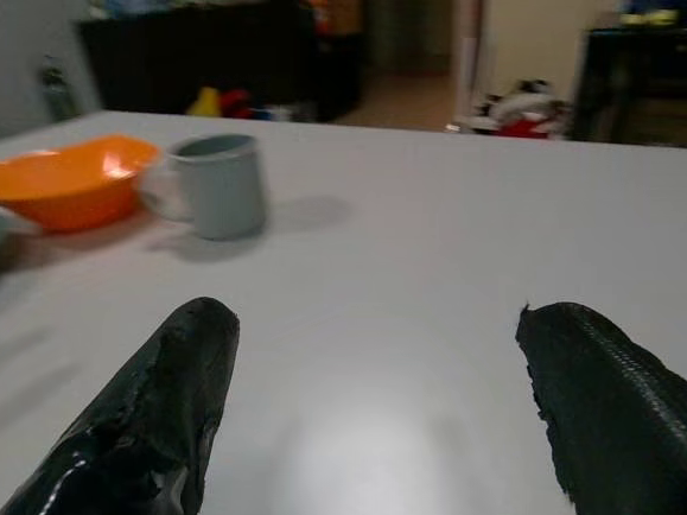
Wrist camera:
Question: How wide must the gripper open to fit around the mug at pixel <205, 183>?
Answer: Maybe 9.5 cm.

Question: Tell me the distance from the camera to the mug at pixel <205, 183>.
Answer: Estimated at 40.6 cm.

